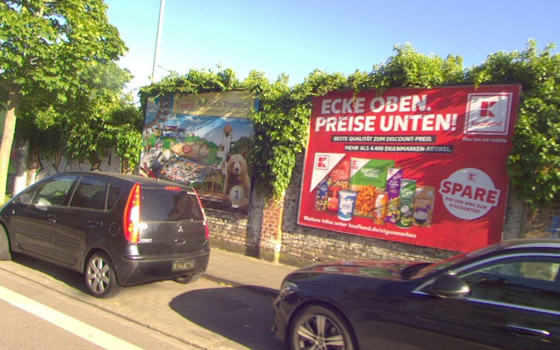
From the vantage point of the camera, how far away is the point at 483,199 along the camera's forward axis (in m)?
6.36

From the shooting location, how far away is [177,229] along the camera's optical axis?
554 cm

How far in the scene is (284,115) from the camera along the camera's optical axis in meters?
8.28

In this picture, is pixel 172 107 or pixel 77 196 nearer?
pixel 77 196

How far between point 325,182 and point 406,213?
1.62 metres

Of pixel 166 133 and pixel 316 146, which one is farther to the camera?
pixel 166 133

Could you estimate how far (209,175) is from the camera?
30.7ft

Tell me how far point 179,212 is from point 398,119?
157 inches

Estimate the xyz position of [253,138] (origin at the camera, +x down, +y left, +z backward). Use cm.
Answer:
(-72, 55, -868)

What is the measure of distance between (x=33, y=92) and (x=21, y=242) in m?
3.85

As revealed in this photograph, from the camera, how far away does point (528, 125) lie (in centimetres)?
595

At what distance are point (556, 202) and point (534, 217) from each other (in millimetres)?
349

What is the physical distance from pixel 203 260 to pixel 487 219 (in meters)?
4.36

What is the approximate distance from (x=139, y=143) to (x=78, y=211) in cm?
525

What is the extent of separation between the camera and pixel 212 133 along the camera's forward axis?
945 cm

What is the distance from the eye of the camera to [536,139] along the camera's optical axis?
5914 millimetres

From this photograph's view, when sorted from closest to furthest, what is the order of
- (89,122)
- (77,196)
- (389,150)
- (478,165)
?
1. (77,196)
2. (478,165)
3. (389,150)
4. (89,122)

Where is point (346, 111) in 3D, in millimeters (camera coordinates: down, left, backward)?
(-1122, -1240, -7721)

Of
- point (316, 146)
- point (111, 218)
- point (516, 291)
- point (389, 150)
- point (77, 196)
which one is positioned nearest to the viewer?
point (516, 291)

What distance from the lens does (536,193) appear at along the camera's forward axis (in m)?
5.82

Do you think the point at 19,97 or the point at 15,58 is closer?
the point at 15,58

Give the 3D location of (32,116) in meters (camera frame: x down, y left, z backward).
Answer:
(-1.74, 7.71, -13.20)

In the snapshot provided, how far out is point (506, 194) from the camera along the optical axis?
20.4 ft
